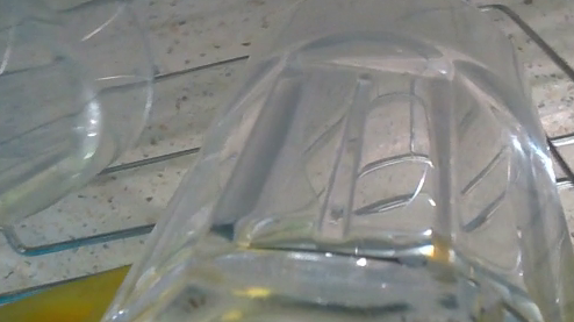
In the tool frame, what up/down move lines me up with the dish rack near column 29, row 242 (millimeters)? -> 78 mm down
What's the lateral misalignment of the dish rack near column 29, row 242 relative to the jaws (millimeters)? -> 150 mm left
